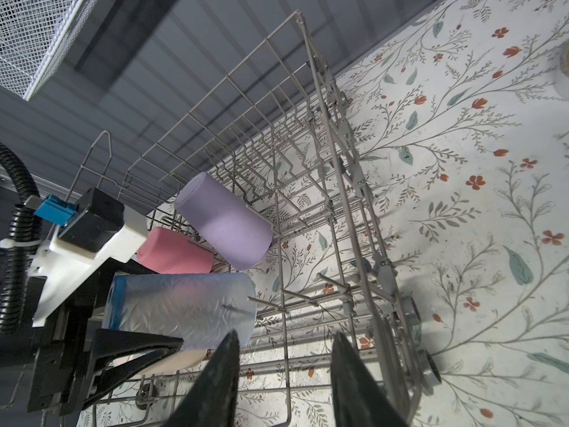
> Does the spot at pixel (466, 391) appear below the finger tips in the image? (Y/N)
Y
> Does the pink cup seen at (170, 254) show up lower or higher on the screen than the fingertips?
higher
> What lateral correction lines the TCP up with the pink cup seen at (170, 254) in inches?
left 7.0
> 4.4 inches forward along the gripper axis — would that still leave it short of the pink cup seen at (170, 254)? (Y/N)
Y
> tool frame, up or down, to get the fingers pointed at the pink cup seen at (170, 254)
down
